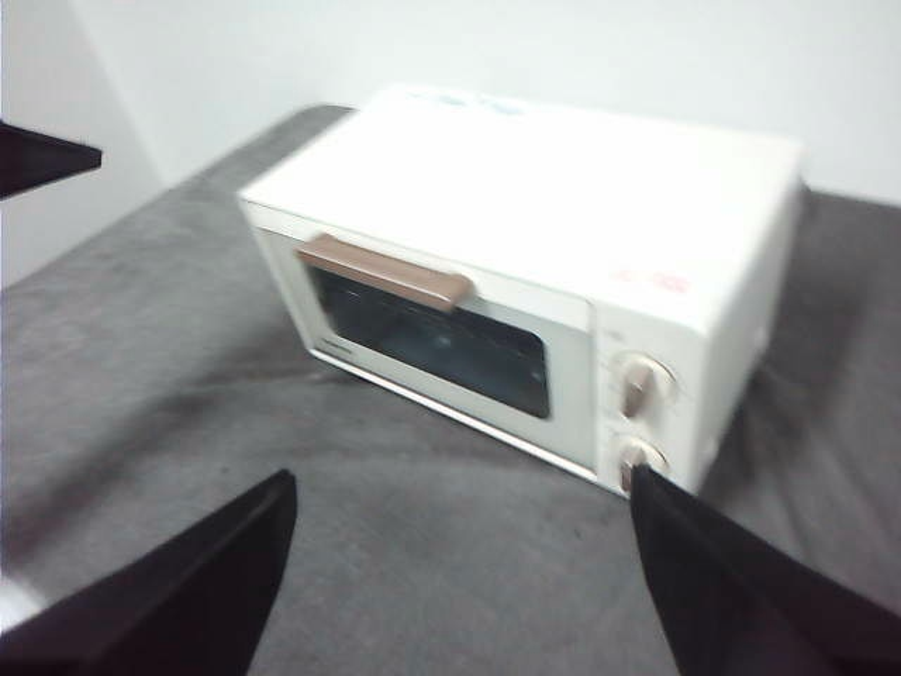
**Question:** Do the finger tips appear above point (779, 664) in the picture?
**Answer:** Yes.

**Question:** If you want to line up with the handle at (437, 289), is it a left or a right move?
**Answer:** Easy: left.

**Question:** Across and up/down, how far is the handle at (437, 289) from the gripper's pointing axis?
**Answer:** Shift 16 millimeters left and 44 millimeters down.

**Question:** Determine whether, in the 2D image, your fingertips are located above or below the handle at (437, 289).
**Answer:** The fingertips appear below the handle at (437, 289) in the 2D image.

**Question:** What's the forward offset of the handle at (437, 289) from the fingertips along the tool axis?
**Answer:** 275 millimeters forward.

